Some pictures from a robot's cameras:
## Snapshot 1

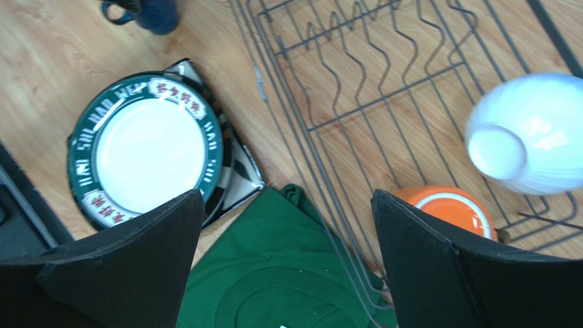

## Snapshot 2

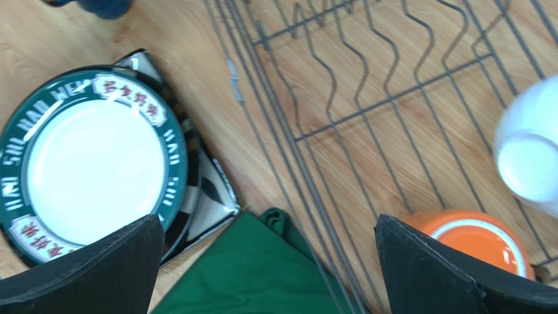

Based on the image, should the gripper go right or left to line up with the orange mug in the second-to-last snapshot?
right
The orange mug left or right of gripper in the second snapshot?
right
